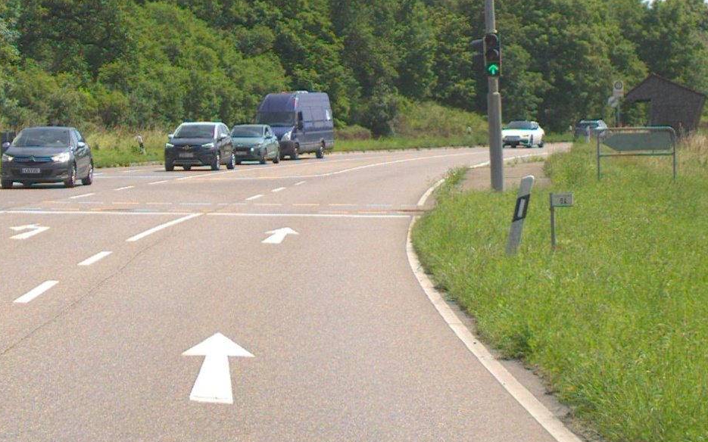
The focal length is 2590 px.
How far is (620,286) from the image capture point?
21.1m

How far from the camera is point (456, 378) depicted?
1621 cm

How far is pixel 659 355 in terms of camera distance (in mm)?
15549

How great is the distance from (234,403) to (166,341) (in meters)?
4.10

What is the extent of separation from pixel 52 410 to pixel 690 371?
11.2ft

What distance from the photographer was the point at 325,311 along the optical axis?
2176 cm

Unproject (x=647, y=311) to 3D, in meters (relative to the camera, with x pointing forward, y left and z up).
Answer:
(18.89, -2.11, -0.65)

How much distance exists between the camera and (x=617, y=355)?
15.5m

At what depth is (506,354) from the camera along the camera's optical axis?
18089 millimetres

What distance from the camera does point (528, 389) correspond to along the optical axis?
1573 cm

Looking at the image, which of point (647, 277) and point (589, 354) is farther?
point (647, 277)

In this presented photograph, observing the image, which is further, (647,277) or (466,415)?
(647,277)

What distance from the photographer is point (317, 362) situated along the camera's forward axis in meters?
17.1

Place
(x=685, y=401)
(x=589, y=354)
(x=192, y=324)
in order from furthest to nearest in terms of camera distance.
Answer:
(x=192, y=324), (x=589, y=354), (x=685, y=401)

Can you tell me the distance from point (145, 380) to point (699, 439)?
16.1 feet

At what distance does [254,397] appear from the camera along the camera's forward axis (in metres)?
14.8

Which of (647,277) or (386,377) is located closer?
(386,377)

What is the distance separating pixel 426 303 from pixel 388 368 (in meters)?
6.23

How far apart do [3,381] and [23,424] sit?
2.24 meters

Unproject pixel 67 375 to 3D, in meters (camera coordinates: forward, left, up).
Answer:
(16.01, 1.77, -0.95)

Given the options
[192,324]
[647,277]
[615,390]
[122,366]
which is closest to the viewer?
[615,390]

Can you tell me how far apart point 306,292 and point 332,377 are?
8.08 m

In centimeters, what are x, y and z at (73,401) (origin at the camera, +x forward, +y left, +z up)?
(1446, 157, -100)
